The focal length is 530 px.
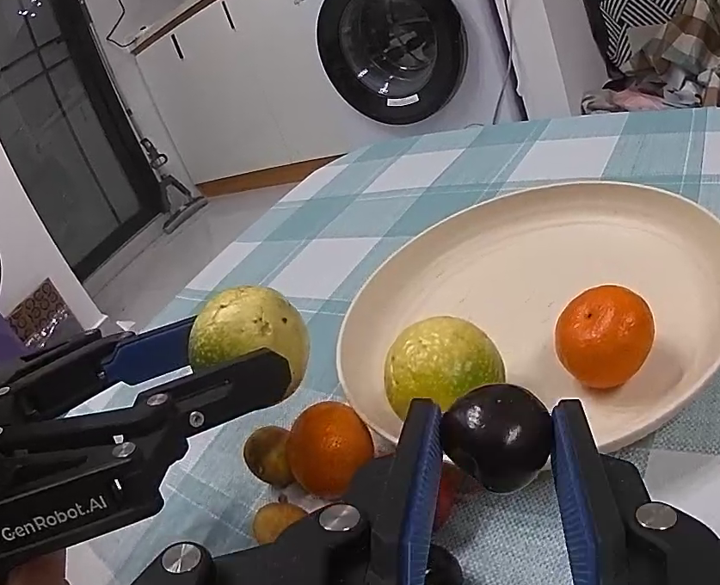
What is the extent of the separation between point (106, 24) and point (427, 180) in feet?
7.57

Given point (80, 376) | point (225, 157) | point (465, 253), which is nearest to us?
point (80, 376)

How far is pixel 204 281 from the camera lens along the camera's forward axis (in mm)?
482

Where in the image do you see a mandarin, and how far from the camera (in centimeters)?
(605,336), 17.8 centimeters

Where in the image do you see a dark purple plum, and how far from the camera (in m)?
(497,437), 0.108 m

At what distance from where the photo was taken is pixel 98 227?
2232 millimetres

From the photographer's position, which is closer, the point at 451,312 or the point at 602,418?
the point at 602,418

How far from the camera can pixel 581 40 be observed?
133.5cm

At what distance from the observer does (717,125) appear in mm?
334

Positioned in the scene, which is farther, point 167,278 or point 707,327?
point 167,278

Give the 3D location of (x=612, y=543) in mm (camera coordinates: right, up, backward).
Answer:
(37, -40, -68)

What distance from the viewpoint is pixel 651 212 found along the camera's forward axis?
0.25 meters

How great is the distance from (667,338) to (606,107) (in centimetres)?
135.5

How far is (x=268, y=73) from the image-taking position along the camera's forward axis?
178.5 cm

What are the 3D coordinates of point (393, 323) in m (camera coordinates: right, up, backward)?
(0.018, -0.017, -0.288)

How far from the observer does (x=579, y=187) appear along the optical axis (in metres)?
0.29

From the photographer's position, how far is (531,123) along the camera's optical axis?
18.59 inches

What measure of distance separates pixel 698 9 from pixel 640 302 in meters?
1.56

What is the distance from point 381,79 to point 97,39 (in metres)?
1.48
